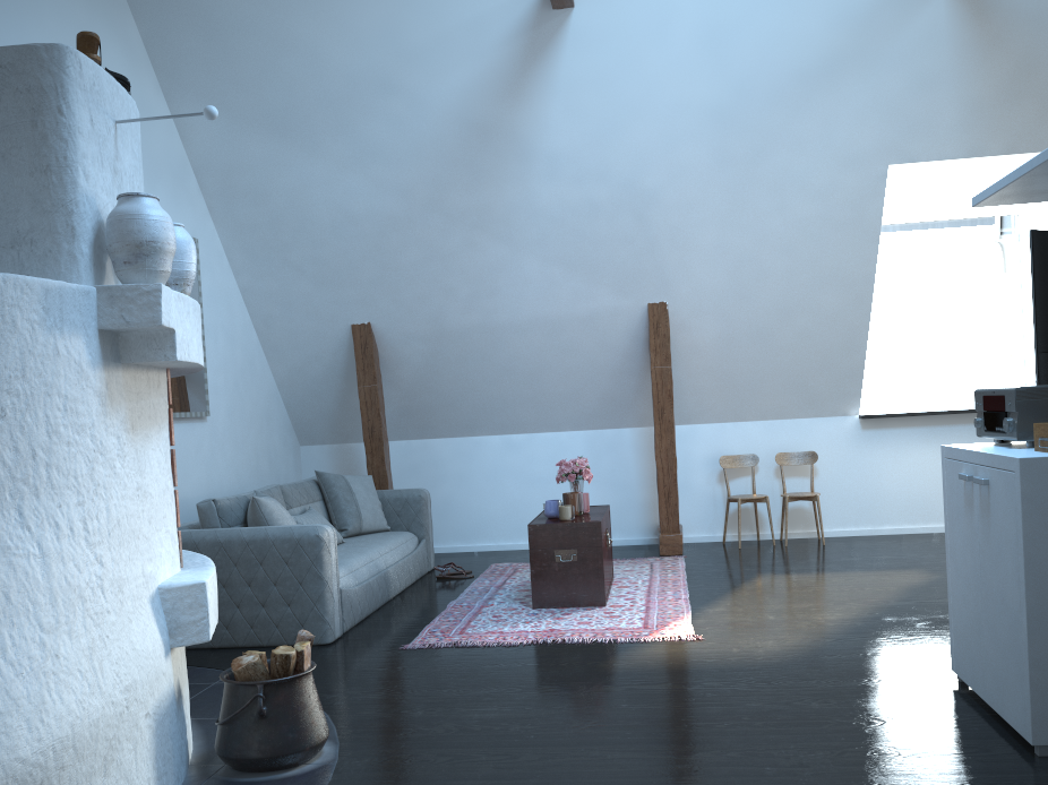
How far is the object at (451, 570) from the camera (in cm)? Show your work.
Opposite edges: (434, 575), (472, 572)
True size ≈ 26.8 cm
Apparent size = √((472 − 434)² + (575 − 572)²) = 38 px
Focal length ≈ 1000 px
Distance from the camera = focal length × true size ÷ apparent size = 1000 × 26.8 ÷ 38 = 705.3 cm
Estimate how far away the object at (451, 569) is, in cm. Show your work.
Opposite edges: (435, 573), (472, 572)
True size ≈ 26.4 cm
Apparent size = √((472 − 435)² + (573 − 572)²) = 37 px
Distance from the camera = focal length × true size ÷ apparent size = 1000 × 26.4 ÷ 37 = 713.5 cm
